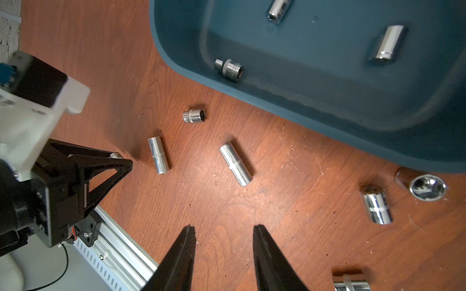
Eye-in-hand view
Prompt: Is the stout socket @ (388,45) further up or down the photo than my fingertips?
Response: up

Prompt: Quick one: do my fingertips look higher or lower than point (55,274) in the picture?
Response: higher

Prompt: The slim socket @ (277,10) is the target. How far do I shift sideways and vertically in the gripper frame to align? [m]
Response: right: 0.043 meters and up: 0.122 meters

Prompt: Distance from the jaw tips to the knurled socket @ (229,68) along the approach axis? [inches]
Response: 4.5 inches

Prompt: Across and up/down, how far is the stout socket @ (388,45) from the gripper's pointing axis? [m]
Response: right: 0.116 meters and up: 0.094 meters

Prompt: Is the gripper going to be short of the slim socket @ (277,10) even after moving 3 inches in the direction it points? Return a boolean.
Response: true

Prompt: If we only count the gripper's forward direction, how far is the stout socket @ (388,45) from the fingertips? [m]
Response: 0.074 meters

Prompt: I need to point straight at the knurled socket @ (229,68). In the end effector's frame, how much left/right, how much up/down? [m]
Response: right: 0.001 meters and up: 0.078 meters

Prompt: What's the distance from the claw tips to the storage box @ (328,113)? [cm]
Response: 13.0 centimeters

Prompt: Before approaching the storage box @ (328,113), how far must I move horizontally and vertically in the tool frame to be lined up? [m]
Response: right: 0.090 meters and up: 0.045 meters

